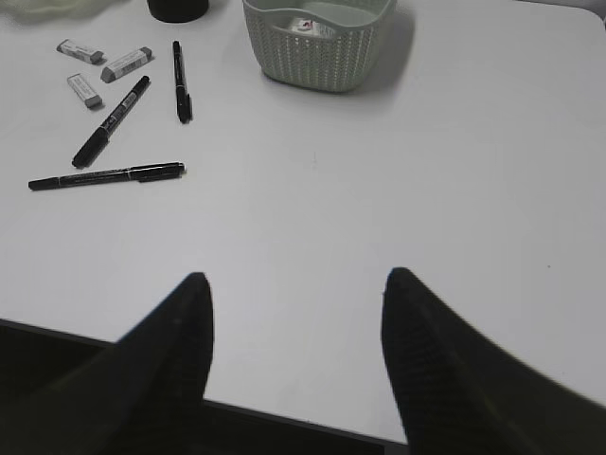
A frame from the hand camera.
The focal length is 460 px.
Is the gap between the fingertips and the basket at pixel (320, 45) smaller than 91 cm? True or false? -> True.
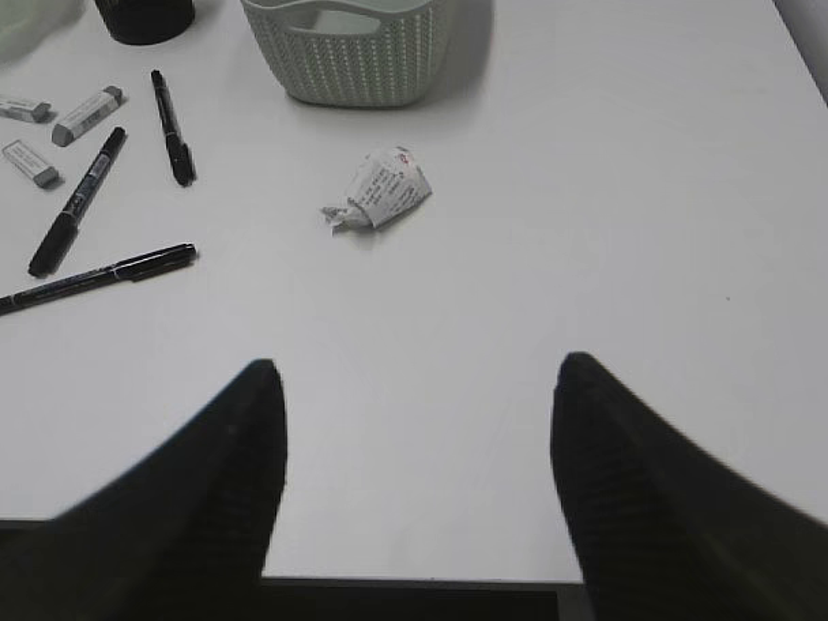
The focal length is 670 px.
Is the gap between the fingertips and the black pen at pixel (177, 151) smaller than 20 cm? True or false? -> False.
